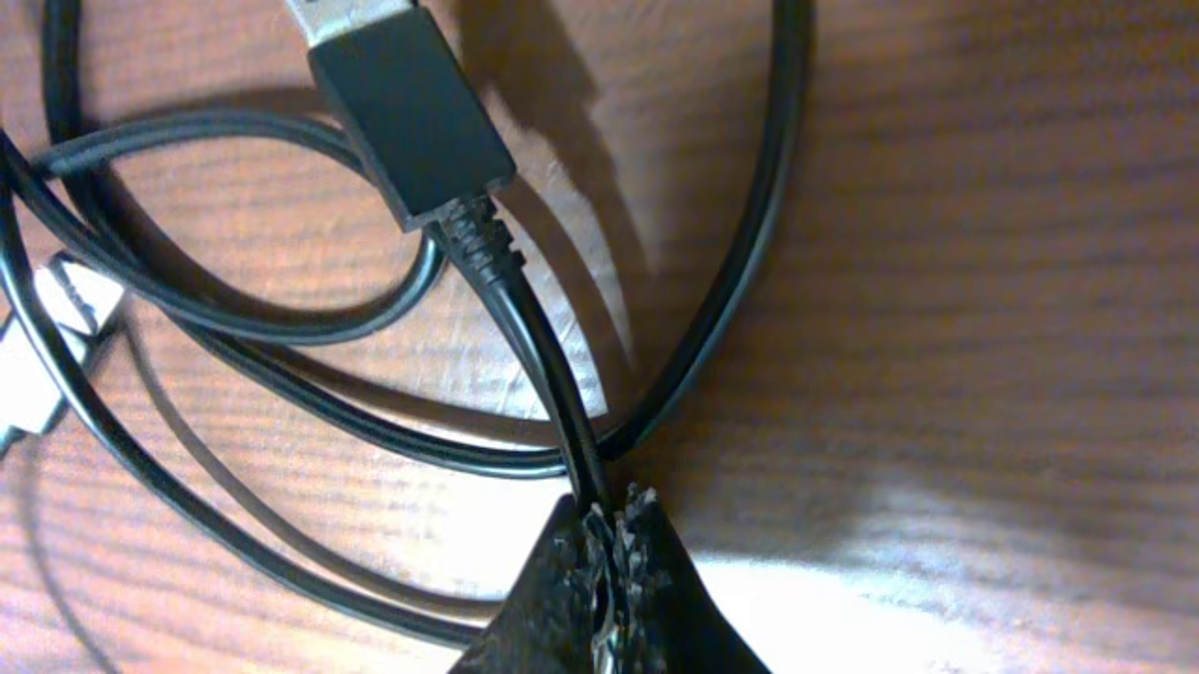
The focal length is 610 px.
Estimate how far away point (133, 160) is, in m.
0.110
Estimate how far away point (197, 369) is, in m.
0.119
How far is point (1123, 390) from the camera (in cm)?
7.3
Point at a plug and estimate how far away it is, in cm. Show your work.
Pixel: (409, 113)
Edges: (342, 123), (454, 60)
Span in the image = √((454 - 342)² + (123 - 60)²) = 129 px
Actual span ≈ 1.5 cm
Distance = focal length × actual span / span in the image = 610 × 1.5 / 129 = 7.1 cm
